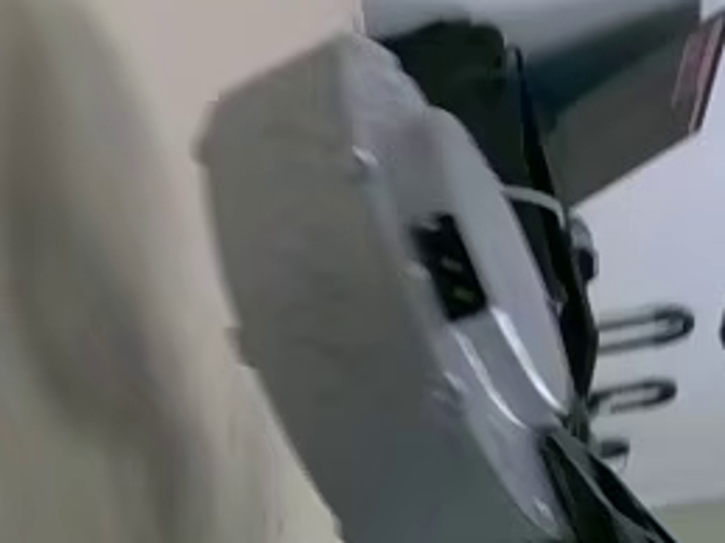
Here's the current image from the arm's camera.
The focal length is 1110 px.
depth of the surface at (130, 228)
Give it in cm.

25.0 centimetres.

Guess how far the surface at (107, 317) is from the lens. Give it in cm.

22.8 centimetres.

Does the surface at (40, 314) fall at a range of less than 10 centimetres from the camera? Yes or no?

No.

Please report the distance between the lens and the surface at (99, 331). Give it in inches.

8.8 inches.

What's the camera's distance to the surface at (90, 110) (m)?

0.237 metres.

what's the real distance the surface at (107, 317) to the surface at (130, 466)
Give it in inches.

1.2 inches.

